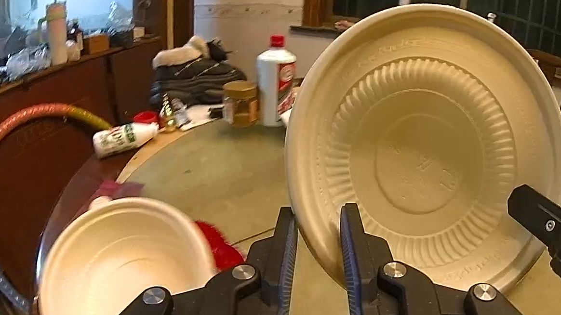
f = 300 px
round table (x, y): <216, 168>
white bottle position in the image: <276, 79>
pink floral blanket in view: no
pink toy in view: no
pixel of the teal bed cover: not visible
